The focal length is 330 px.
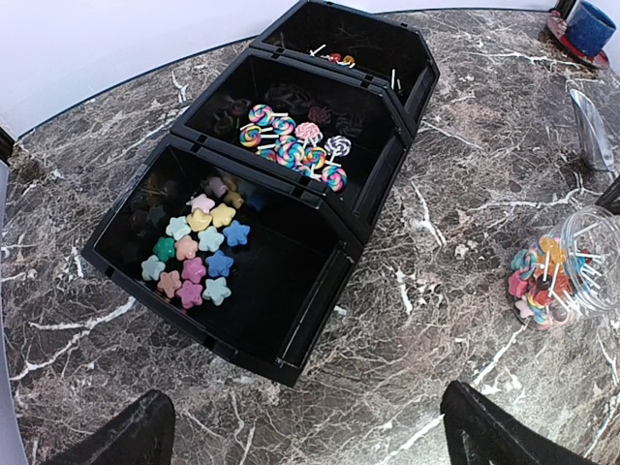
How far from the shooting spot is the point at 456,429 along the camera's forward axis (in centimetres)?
8.0

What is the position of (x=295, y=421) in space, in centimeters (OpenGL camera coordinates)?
(-0.5, -14.9, -23.6)

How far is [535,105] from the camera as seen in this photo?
36.2 cm

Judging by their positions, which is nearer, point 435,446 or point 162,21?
point 435,446

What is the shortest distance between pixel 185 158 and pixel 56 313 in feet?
0.699

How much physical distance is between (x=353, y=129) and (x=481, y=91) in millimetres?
212

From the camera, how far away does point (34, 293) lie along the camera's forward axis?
278mm

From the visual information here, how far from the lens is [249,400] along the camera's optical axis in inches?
9.56

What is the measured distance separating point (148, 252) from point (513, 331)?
34.2 centimetres

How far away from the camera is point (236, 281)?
27.7 centimetres

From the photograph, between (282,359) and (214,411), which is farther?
(214,411)

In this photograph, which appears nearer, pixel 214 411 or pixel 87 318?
pixel 214 411

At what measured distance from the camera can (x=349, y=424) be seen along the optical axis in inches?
9.18

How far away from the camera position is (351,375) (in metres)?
0.249

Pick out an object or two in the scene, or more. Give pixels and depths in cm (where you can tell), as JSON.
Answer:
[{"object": "metal scoop", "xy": [593, 126]}, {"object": "black three-compartment tray", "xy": [320, 291], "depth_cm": 23.3}]

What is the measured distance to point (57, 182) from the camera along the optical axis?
0.331m

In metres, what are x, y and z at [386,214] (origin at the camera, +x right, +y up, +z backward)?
(0.078, 0.018, -0.302)

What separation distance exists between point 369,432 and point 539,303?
0.579ft
